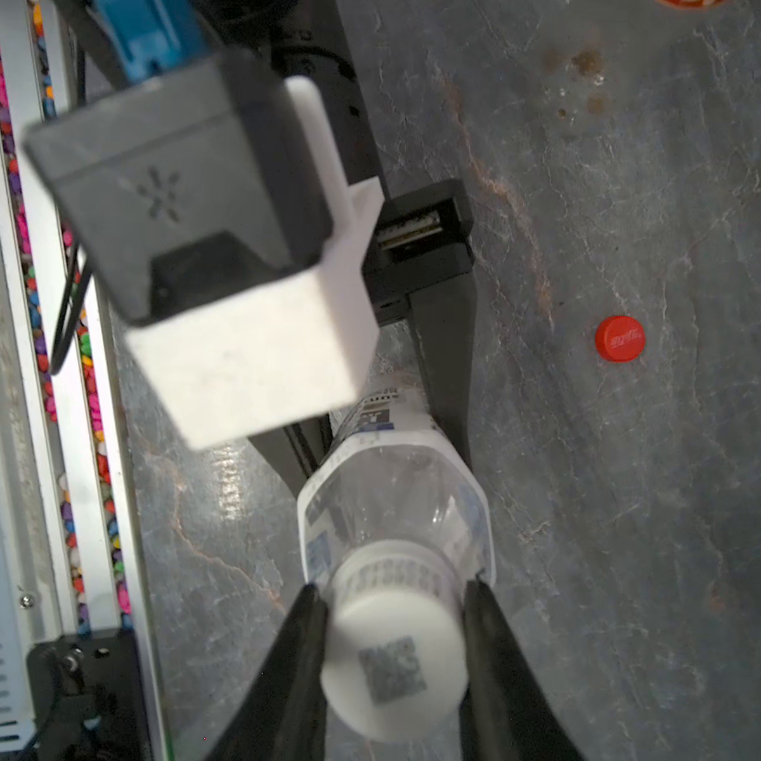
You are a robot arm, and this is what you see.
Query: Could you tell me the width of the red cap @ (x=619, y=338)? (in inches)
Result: 1.3
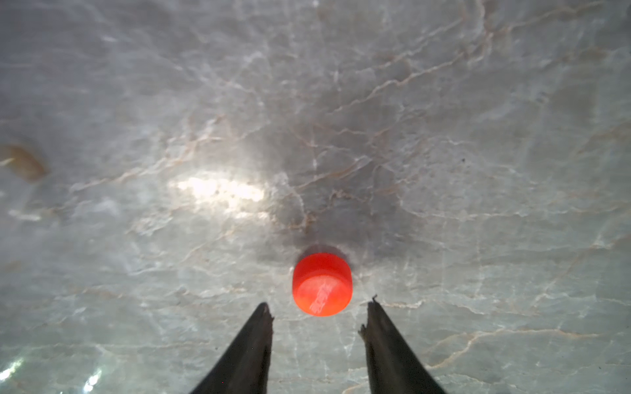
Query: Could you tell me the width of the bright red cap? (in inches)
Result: 1.1
